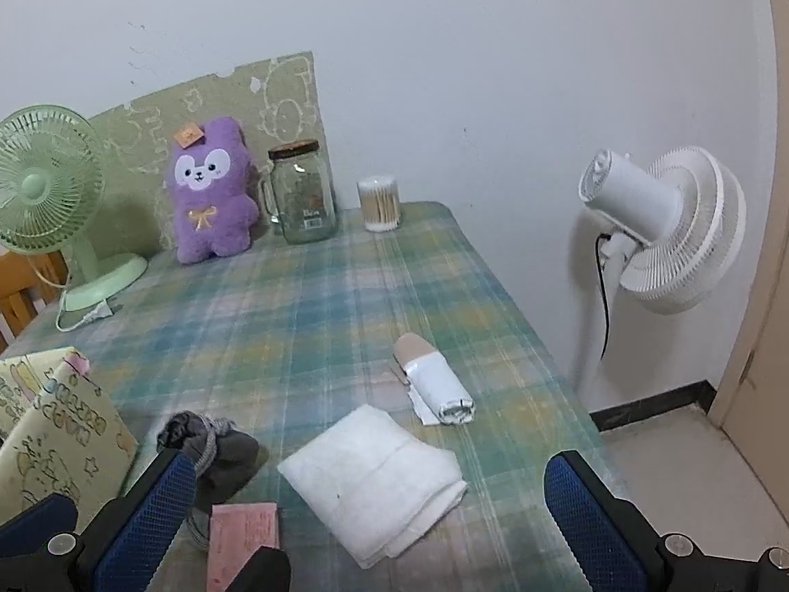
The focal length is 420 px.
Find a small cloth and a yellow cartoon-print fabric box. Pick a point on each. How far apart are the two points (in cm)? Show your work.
Small cloth: at (378, 485), depth ≈ 20.4 cm
Yellow cartoon-print fabric box: at (64, 435), depth ≈ 20.1 cm
Gap across the image ≈ 18.7 cm
Depth gap = 20.4 − 20.1 = 0.3 cm
Total distance = √(gap across the image² + depth gap²) = √(18.7² + 0.3²) = 18.7 cm
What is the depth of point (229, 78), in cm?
55.0
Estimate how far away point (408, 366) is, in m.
0.30
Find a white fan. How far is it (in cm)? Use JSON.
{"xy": [679, 212], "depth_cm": 48.8}
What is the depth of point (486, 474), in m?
0.23
